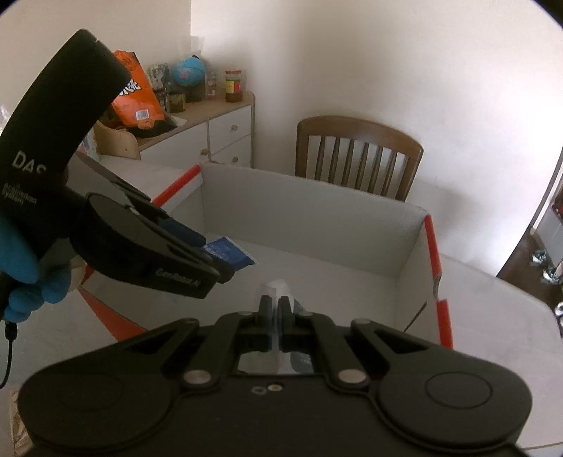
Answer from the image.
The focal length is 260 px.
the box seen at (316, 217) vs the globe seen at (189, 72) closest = box
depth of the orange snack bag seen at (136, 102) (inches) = 20.8
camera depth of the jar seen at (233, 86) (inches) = 35.5
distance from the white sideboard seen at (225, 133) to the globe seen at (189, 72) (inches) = 13.5
